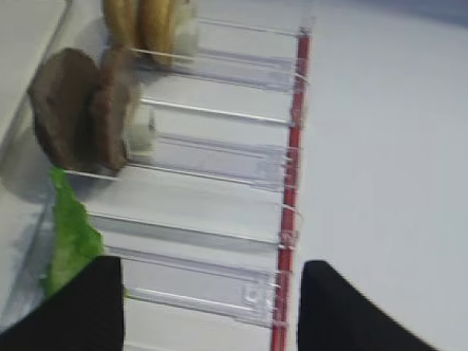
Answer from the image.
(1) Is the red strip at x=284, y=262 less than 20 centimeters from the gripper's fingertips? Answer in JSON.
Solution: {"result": false}
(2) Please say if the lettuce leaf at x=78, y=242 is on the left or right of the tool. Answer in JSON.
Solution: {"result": "left"}
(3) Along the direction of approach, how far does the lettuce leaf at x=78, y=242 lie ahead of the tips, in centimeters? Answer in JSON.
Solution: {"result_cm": 15.0}
